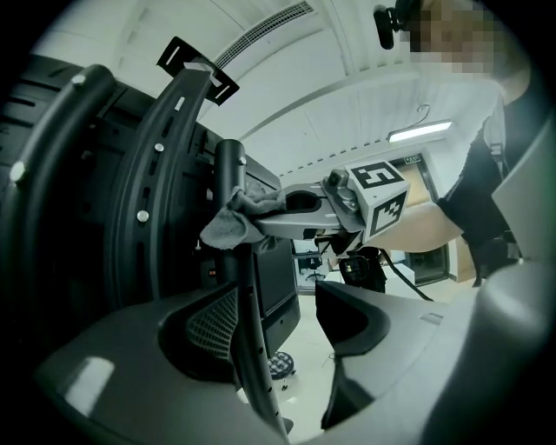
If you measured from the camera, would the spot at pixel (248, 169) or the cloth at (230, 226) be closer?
the cloth at (230, 226)
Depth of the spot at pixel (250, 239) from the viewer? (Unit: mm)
148 mm
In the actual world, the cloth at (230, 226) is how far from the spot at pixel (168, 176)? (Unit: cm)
10.5 cm
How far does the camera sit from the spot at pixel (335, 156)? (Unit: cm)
254.0 cm
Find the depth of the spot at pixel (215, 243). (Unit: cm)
12.4 cm
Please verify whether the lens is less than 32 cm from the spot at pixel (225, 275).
yep
